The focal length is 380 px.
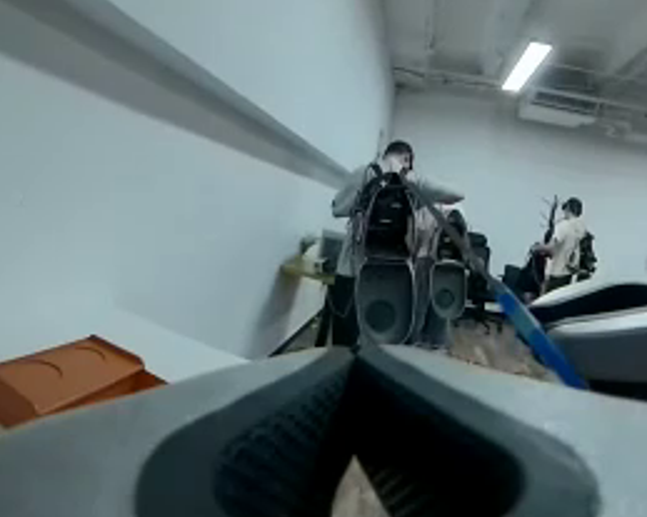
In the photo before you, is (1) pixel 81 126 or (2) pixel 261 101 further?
(2) pixel 261 101

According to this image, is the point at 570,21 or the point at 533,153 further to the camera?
the point at 533,153

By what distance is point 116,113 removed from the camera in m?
0.878

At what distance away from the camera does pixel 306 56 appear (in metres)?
1.580

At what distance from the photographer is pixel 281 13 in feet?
4.053

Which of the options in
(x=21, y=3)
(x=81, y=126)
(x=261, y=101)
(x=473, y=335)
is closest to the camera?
(x=21, y=3)

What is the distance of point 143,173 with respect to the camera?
3.460ft

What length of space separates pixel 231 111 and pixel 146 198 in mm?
529

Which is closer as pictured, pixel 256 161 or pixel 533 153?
pixel 256 161

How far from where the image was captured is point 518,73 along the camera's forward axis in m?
3.108

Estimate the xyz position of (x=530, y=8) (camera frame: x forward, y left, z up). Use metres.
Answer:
(2.669, -1.928, 2.248)

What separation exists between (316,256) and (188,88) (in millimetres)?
1714

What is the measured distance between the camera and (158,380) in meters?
0.682

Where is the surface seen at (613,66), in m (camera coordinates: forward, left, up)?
(3.266, -3.393, 2.099)

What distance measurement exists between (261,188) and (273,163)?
0.166 meters

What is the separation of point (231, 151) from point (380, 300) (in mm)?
1028

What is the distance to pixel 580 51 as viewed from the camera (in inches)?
125.40

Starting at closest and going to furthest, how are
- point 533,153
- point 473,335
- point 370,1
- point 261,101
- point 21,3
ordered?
point 21,3 → point 261,101 → point 370,1 → point 473,335 → point 533,153

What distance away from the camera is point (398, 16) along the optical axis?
304.9cm

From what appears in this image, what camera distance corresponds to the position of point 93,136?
83.5cm

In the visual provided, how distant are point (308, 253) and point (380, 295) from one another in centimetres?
98.2

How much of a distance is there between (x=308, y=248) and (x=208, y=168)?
1.534 meters

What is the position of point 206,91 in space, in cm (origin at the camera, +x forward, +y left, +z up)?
(120.6, 42.2, 57.0)
